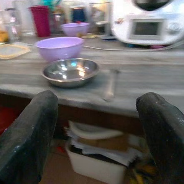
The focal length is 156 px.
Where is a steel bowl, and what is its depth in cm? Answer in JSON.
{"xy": [71, 71], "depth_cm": 39.2}
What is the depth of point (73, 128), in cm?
79.1
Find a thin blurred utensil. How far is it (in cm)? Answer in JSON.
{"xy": [111, 86], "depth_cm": 32.8}
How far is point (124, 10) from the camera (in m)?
0.60
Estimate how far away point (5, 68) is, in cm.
46.7
